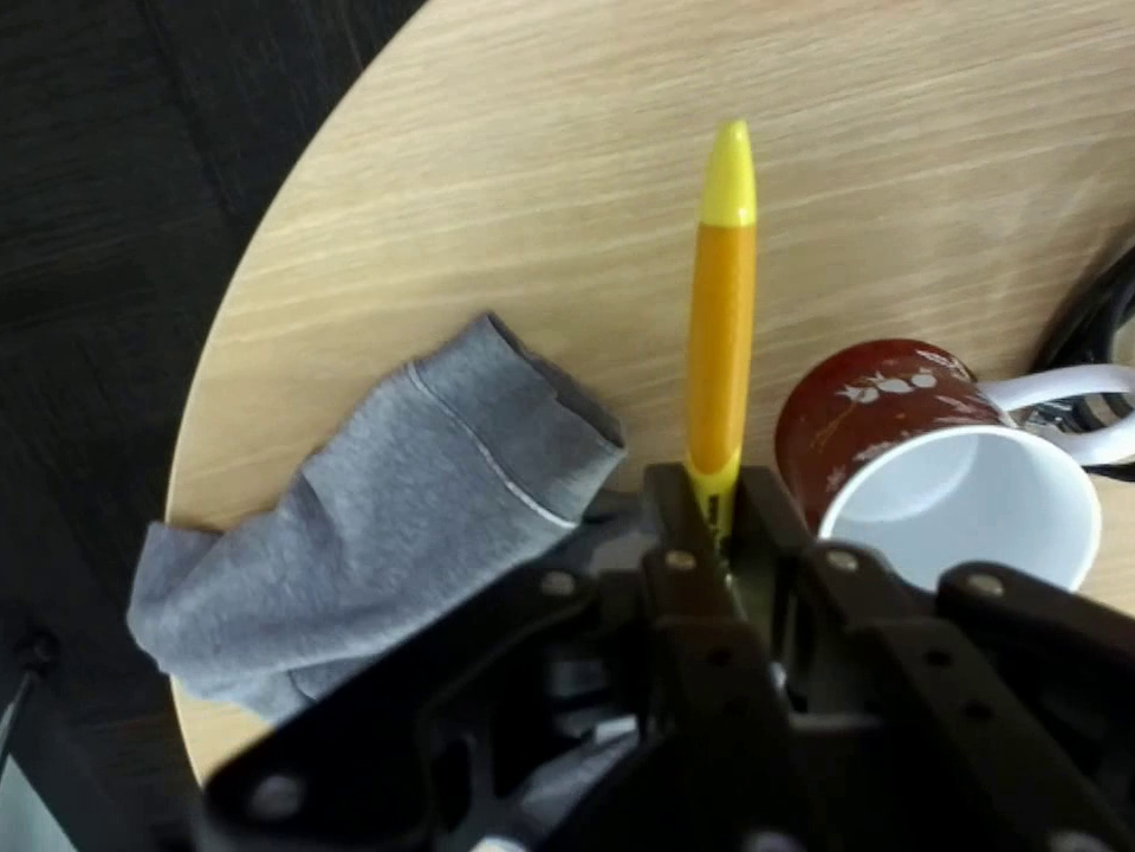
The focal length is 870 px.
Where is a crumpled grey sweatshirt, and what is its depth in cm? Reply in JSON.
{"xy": [401, 497], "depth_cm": 37.7}
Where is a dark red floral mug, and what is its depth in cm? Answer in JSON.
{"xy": [864, 408], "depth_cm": 32.2}
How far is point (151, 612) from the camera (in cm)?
39.1
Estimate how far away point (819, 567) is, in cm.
12.6
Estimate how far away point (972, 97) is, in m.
0.326
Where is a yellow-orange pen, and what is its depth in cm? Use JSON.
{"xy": [721, 320], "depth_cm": 15.3}
